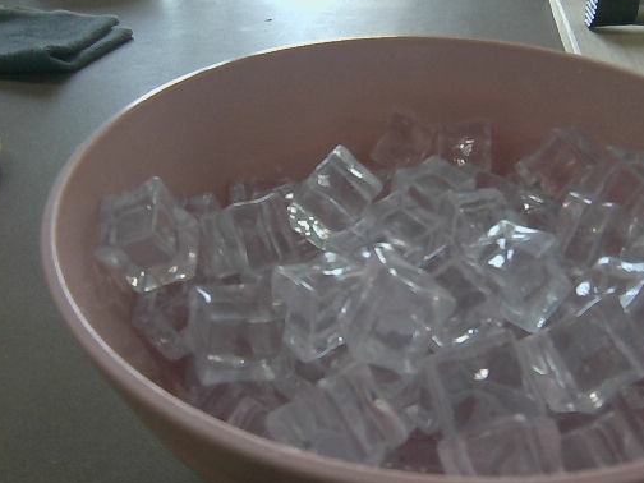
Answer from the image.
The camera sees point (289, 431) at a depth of 5.9 in.
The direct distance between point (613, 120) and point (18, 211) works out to 11.5 in.
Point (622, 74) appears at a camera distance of 8.1 in.
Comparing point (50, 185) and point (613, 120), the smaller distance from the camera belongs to point (613, 120).
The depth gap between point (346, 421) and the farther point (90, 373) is 3.4 in.
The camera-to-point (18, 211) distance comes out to 12.8 in.
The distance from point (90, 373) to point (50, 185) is 6.0 in.
